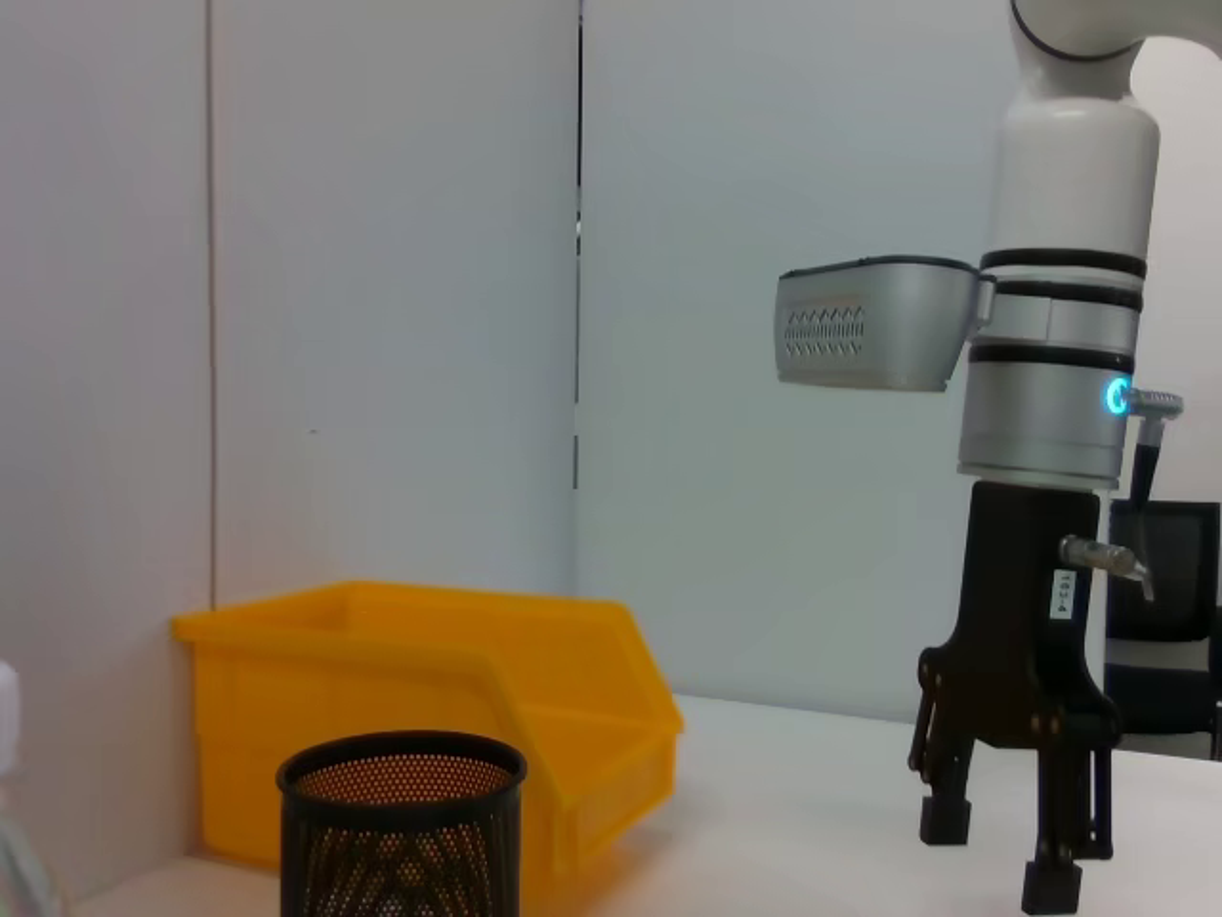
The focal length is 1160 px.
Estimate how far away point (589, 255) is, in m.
0.934
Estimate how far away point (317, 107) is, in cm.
65.2
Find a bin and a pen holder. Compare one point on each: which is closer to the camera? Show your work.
Bin: pixel (442, 696), depth ≈ 50.8 cm
Pen holder: pixel (401, 822), depth ≈ 35.5 cm
Compare the depths: 35.5 < 50.8
Answer: pen holder
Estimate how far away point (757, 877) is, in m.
0.563
